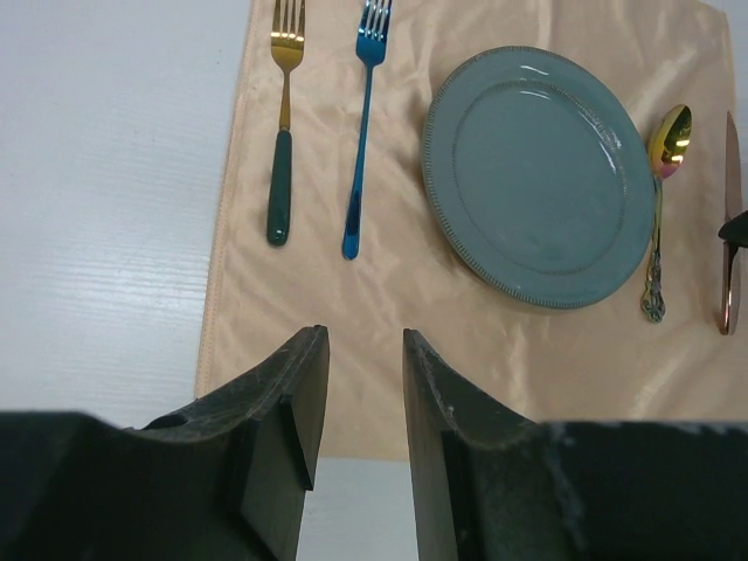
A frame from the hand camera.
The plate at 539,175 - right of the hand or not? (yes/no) Yes
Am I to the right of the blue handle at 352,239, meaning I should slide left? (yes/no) Yes
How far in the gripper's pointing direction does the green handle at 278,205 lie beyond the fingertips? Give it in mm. 152 millimetres
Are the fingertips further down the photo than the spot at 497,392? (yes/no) No
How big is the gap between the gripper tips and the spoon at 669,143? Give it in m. 0.405 metres
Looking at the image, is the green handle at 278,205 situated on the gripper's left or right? Left
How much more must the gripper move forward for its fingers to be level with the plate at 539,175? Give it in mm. 228 millimetres
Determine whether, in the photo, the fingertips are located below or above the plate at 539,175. Below
